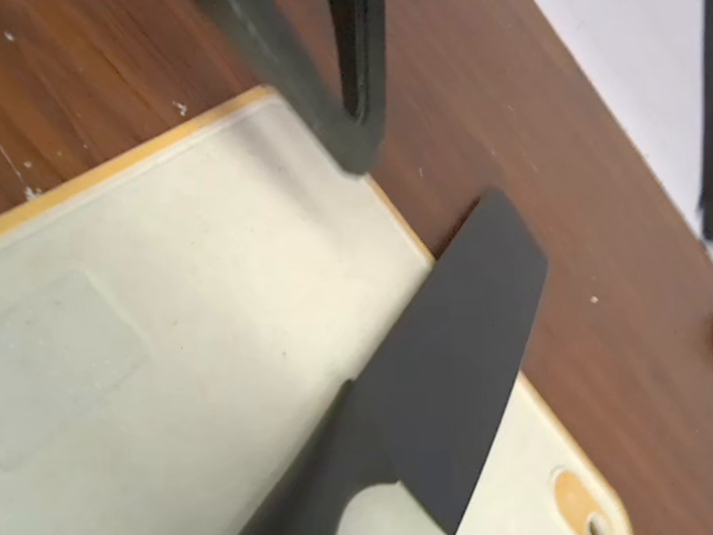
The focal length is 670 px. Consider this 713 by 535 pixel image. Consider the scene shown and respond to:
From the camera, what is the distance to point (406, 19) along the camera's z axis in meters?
0.42

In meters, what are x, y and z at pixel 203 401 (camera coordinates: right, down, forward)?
(-0.047, 0.040, 0.214)

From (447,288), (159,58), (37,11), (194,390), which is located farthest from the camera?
(447,288)

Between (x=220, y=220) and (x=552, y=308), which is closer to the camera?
(x=220, y=220)

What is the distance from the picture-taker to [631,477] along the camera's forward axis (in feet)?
1.21

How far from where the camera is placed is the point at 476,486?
0.27 meters

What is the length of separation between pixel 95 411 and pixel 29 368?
20 millimetres

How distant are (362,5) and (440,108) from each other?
0.20 metres

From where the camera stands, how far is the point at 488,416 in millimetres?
292

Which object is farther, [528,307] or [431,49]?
[431,49]

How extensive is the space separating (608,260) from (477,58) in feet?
0.52

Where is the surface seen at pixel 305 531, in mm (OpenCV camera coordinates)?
(-15, 76, 203)

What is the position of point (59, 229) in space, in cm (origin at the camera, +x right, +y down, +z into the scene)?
(-8.9, -1.0, 21.1)

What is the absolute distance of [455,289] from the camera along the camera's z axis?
0.31 metres

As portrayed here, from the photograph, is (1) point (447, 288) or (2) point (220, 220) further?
(1) point (447, 288)

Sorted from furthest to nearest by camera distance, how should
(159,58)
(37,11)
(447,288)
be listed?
(447,288) → (159,58) → (37,11)

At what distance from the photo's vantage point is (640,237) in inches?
20.07

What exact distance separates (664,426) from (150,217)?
1.150ft

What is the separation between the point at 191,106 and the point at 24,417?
13.0 centimetres

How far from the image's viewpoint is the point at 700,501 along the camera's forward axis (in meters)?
0.41

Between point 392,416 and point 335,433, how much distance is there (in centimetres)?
3.1

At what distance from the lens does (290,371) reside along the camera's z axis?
0.24 meters

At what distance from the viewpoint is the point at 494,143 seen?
1.383 feet
